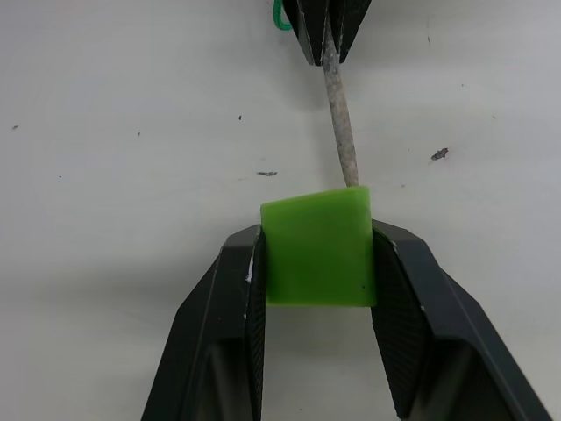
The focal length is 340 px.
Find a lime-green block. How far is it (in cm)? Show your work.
Position in the image: (318, 234)
Endpoints: (314, 194), (322, 304)
Span in the image = sqrt((322 - 314)^2 + (304 - 194)^2) = 110 px
Physical span: about 2.7 cm
Depth = focal length * physical span / span in the image = 340 * 2.7 / 110 = 8.3 cm
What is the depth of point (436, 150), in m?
0.115
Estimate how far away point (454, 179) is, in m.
0.113
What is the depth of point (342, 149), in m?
0.105
